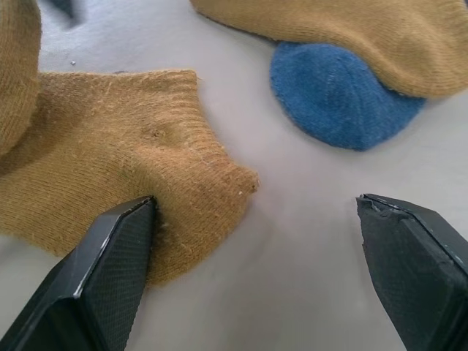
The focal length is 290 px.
Input: If this image were displayed normally, would the fabric at (x=111, y=139) show up on the right or left half?
Output: Left
Input: A hand reaching in from which edge of the photo is less likely to knock the sock at (x=327, y=89), right or left?
Output: Left
